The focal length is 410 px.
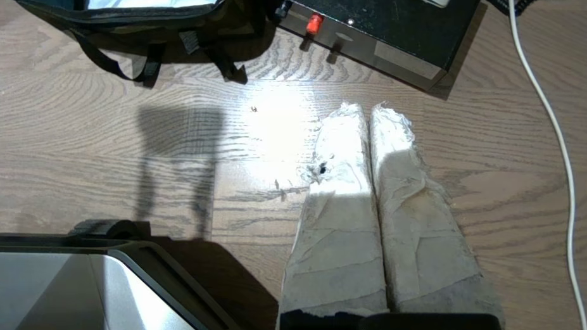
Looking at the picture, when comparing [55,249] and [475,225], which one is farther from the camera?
[475,225]

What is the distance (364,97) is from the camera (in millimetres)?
645

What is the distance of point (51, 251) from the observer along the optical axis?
1.426 ft

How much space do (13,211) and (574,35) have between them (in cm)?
95.9

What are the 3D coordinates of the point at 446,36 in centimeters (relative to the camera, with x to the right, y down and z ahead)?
(19.2, -16.2, 48.9)

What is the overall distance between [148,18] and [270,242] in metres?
0.37

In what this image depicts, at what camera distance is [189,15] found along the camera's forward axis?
515mm

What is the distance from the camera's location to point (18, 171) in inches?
27.77

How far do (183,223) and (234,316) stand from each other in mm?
169

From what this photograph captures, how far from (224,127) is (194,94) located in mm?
75

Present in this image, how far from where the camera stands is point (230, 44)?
0.67 metres

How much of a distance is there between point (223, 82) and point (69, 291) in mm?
373

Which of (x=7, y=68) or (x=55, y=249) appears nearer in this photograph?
(x=55, y=249)

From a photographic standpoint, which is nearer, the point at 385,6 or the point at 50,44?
the point at 385,6

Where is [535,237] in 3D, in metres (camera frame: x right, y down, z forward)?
(0.383, 0.115, 0.614)

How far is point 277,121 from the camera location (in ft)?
2.18

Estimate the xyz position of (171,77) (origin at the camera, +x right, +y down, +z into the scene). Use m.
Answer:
(-0.200, -0.144, 0.682)

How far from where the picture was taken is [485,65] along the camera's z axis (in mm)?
625

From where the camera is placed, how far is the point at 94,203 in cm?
69.1

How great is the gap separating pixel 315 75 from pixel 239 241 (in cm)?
29.6

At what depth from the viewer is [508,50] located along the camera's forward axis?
2.033 feet
